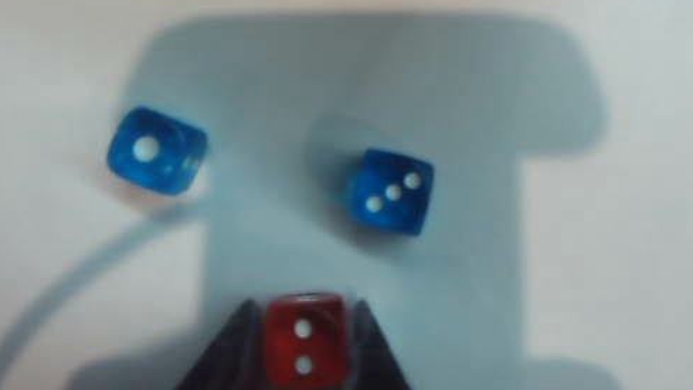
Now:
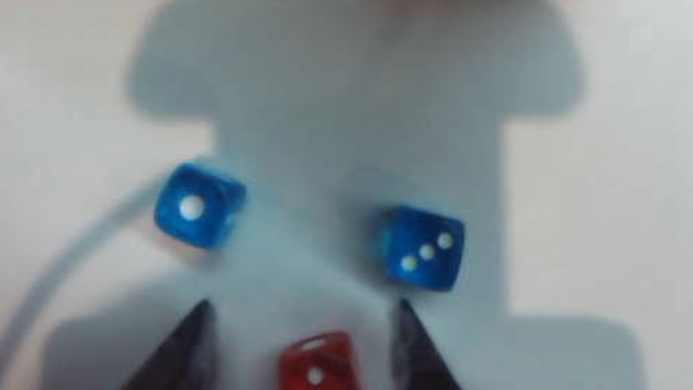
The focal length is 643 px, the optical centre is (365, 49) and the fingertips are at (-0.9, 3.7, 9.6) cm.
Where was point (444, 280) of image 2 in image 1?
[411, 224]
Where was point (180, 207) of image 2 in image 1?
[134, 149]
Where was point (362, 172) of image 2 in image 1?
[328, 120]
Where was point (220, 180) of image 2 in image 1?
[178, 124]
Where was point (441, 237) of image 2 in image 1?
[408, 177]
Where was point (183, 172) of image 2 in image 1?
[138, 113]
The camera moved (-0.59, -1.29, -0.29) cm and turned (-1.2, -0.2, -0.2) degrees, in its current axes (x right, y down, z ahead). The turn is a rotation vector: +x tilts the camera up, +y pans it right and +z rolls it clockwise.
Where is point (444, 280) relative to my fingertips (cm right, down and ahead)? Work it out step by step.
Same point in image 1: (411, 224)
Lens distortion: small
Without the rotation = (411, 224) rotated by (1.2, 0.2, 0.2) degrees = (412, 210)
Shift in y = 210 - 280 = -70 px
Pixels from centre = 210 - 49 = 161 px
Depth = (focal length * move down - pixels from centre * move ahead) / shift = (643 * (-1.29) - 161 * (-0.29)) / (-70) = (-829.47 - (-46.69)) / (-70) = -782.78 / (-70) = 11.2 cm
Right of the camera = (x - centre x) * depth / focal length = (444 - 365) * 11.2 / 643 = 1.4 cm
Down from the camera = (y - centre y) * depth / focal length = (280 - 49) * 11.2 / 643 = 4.0 cm
Offset = (right, down, depth) - fingertips = (1.4, 4.0, 11.2) - (-0.9, 3.7, 9.6) = (2.3, 0.3, 1.6) cm
Would closing now pinch that exact spot? maybe
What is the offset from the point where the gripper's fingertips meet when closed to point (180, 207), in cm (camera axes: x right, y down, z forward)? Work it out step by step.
Same point in image 1: (134, 149)
Lens distortion: small
Without the rotation = (134, 149) rotated by (1.2, 0.2, 0.2) degrees = (137, 134)
Shift in y = 134 - 207 = -73 px
Pixels from centre = 134 - 49 = 85 px
Depth = (focal length * move down - pixels from centre * move ahead) / shift = (643 * (-1.29) - 85 * (-0.29)) / (-73) = (-829.47 - (-24.65)) / (-73) = -804.82 / (-73) = 11.0 cm
Right of the camera = (x - centre x) * depth / focal length = (180 - 365) * 11.0 / 643 = -3.2 cm
Down from the camera = (y - centre y) * depth / focal length = (207 - 49) * 11.0 / 643 = 2.7 cm
Offset = (right, down, depth) - fingertips = (-3.2, 2.7, 11.0) - (-0.9, 3.7, 9.6) = (-2.3, -1.0, 1.4) cm
Would closing now pinch that exact spot? no
